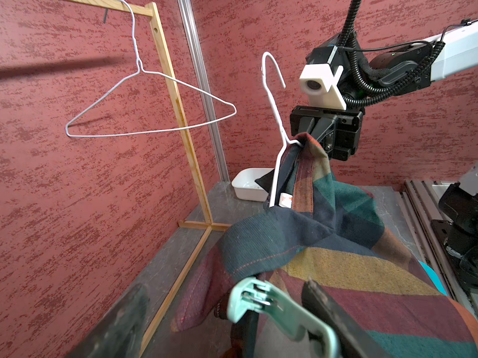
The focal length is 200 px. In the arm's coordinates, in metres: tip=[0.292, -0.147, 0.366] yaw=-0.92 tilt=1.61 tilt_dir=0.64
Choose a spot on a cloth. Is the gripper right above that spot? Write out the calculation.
Cloth: pixel (349, 256)
Going straight down, the gripper lands at: (232, 314)
Gap right in the image ≈ 0.119 m
Gap up in the image ≈ 0.105 m
Image right, in the arm's axes = (cos(yaw), sin(yaw)) = (cos(-0.92), sin(-0.92)) = (0.606, -0.796)
Image up, in the arm's axes = (-sin(yaw), cos(yaw)) = (0.796, 0.606)
Move = gap right × image right + gap up × image up = 0.119 × (0.606, -0.796) + 0.105 × (0.796, 0.606) = (0.156, -0.031) m
New position = tip + move = (0.292, -0.147) + (0.156, -0.031) = (0.448, -0.178) m
Length of the move = √(0.156² + (-0.031)²) = 0.159 m
Lined up (within 0.02 m)? 0.159 ≥ 0.02, so no
